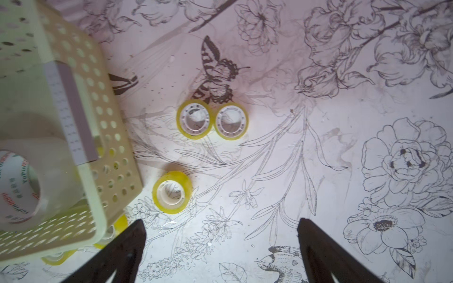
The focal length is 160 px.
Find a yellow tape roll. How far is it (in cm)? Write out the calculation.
Pixel: (170, 201)
Edge pixels: (155, 183), (189, 199)
Apparent span = √((189 - 155)² + (199 - 183)²) = 38 px
Real span ≈ 4.7 cm
Distance = focal length · real span / apparent span = 160 · 4.7 / 38 = 19.8 cm
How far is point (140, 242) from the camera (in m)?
0.09
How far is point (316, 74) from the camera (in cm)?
19.5
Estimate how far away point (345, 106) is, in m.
0.20
